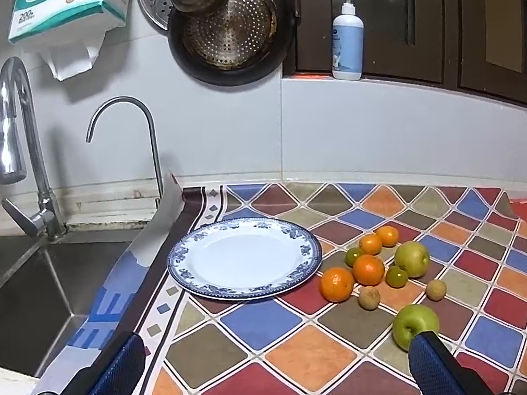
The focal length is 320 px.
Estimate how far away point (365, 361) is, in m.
0.292
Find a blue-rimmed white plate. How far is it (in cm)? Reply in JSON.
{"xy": [197, 277], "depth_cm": 40.9}
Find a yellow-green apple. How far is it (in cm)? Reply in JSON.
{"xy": [412, 259], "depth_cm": 39.0}
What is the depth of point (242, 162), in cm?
61.8
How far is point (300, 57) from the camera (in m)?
0.576
